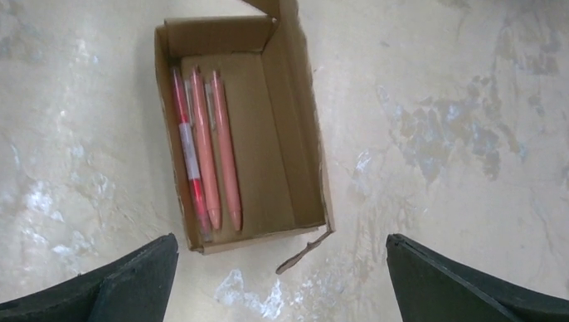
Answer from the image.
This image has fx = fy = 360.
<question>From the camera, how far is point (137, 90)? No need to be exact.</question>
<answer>Roughly 32 cm</answer>
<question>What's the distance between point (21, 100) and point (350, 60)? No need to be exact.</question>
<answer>Roughly 30 cm</answer>
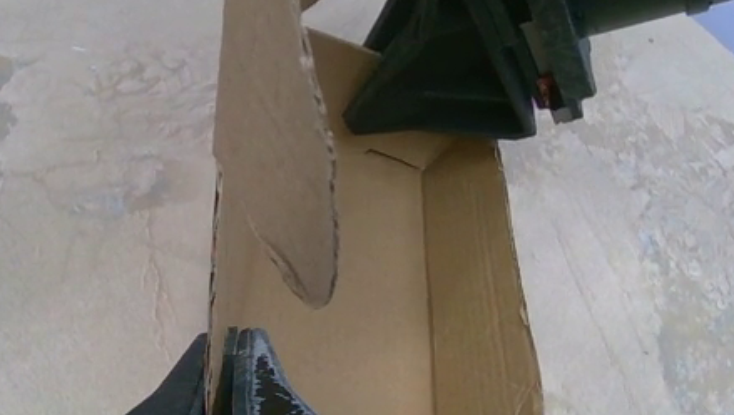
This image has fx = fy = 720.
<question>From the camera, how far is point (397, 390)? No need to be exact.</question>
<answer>Roughly 27 cm</answer>
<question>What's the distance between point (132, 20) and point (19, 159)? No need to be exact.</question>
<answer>Roughly 10 cm</answer>
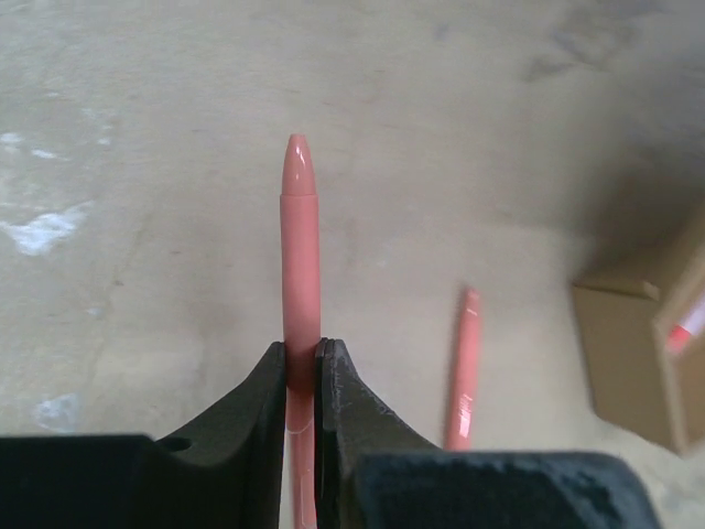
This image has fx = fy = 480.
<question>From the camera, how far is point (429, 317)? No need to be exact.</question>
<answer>Roughly 24 cm</answer>
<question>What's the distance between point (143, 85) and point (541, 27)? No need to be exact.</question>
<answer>Roughly 20 cm</answer>
